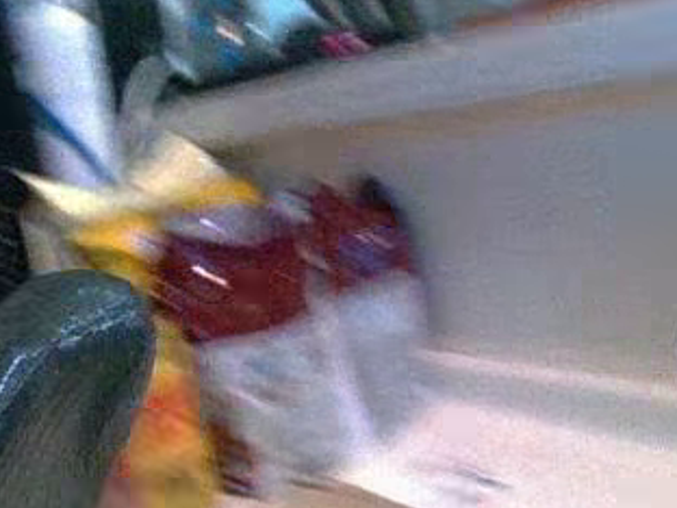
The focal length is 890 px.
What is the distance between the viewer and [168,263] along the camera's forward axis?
0.509 meters

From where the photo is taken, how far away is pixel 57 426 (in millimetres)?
76

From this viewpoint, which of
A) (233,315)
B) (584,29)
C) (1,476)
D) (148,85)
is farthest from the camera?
(148,85)

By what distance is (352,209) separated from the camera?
1.805ft

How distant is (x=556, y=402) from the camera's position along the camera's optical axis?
1.701 feet

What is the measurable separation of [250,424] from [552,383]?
0.177 meters

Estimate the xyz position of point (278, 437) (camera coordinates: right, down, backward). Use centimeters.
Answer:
(-3.4, 10.5, -51.0)

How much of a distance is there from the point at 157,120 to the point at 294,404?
32.2cm

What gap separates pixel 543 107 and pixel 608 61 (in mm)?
69

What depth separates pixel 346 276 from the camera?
53.5 centimetres

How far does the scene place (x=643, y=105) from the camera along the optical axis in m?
0.428

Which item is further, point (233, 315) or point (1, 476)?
point (233, 315)

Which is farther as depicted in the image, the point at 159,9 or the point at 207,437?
the point at 159,9

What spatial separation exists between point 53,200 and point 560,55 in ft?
1.149

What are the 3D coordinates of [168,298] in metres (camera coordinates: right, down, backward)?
(-0.096, 0.025, -0.499)

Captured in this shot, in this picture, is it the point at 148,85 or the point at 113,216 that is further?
the point at 148,85

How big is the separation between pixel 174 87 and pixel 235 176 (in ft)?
0.394

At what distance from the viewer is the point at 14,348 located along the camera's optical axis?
7.5 cm

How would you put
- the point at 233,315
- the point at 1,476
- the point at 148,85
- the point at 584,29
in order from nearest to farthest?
1. the point at 1,476
2. the point at 584,29
3. the point at 233,315
4. the point at 148,85

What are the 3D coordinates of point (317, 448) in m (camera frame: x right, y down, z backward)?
(-0.012, 0.113, -0.520)

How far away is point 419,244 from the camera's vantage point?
578 mm

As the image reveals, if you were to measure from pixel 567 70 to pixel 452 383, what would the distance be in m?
0.232

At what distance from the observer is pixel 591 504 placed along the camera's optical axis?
1.437ft
